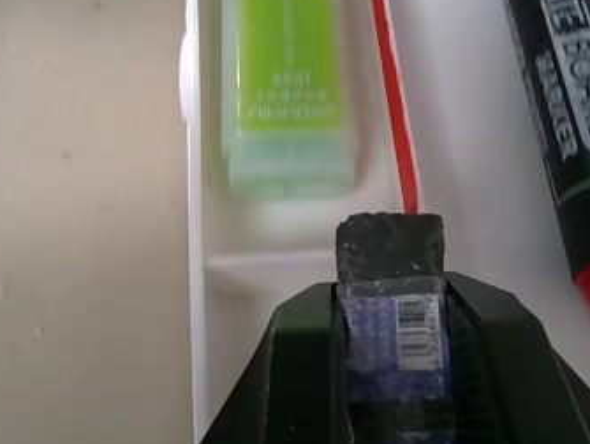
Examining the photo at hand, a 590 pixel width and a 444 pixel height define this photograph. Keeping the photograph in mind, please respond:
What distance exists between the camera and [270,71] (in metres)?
0.122

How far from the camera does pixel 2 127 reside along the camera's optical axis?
0.138 meters

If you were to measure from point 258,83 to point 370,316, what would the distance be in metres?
0.052

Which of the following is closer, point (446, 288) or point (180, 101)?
point (446, 288)

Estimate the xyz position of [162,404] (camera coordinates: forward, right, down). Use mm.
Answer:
(115, -22, 30)

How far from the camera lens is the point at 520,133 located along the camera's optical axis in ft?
0.437

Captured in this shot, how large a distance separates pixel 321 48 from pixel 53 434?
0.079 metres

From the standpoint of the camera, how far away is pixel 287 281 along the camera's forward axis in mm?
122

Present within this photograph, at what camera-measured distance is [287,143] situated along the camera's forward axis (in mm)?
118

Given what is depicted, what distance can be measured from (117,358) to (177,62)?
0.199 ft

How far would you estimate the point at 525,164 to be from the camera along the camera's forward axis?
131 mm

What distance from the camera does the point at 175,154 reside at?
0.441 feet

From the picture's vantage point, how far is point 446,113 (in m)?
0.135

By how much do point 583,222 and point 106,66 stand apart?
9.6 cm

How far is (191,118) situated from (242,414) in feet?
0.255

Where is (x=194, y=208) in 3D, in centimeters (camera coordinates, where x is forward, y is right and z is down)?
(12.9, -1.8, -0.2)

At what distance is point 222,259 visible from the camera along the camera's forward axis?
4.89 inches

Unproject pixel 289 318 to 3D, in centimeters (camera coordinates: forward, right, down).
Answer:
(8.5, -0.1, 1.2)

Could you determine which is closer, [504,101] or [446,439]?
[446,439]

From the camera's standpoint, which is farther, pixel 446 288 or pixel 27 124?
pixel 27 124

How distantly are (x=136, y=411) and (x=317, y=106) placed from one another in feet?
0.194
